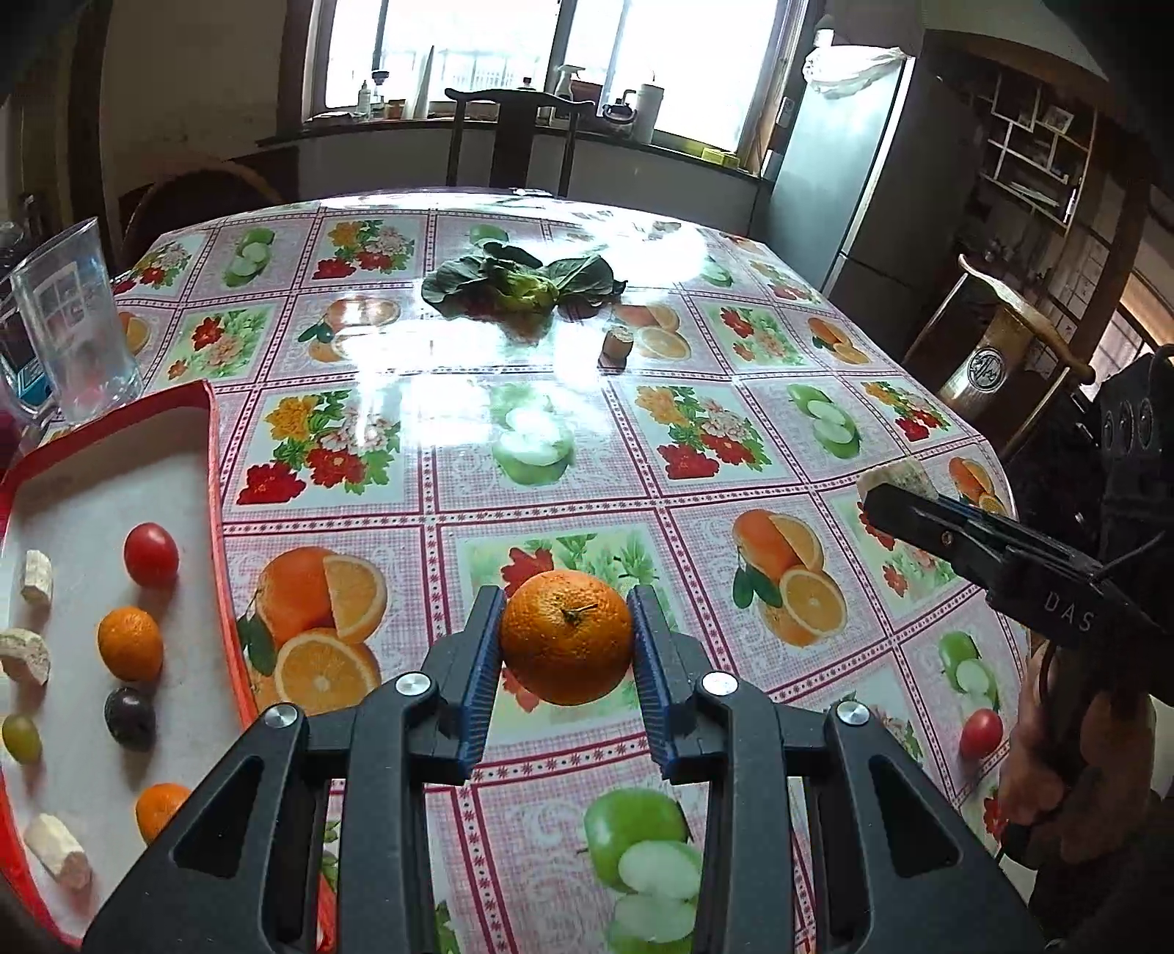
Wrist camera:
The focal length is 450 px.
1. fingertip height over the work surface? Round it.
6 centimetres
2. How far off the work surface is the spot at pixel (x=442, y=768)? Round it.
10 centimetres
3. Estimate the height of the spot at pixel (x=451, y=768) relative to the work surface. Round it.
10 centimetres
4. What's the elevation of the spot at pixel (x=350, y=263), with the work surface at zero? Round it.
2 centimetres
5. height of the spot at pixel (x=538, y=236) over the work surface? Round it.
3 centimetres
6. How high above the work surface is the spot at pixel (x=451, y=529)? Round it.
0 centimetres
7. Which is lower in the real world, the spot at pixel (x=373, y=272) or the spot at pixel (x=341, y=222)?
The spot at pixel (x=373, y=272)
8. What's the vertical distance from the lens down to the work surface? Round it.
18 centimetres
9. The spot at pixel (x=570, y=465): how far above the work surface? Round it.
0 centimetres
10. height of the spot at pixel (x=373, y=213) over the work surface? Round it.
5 centimetres
